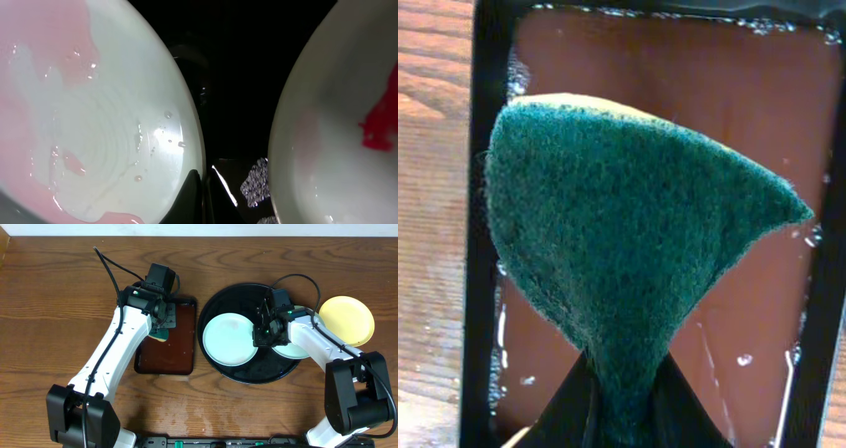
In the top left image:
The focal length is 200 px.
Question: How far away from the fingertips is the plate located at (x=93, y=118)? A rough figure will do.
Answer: My estimate: 0.07 meters.

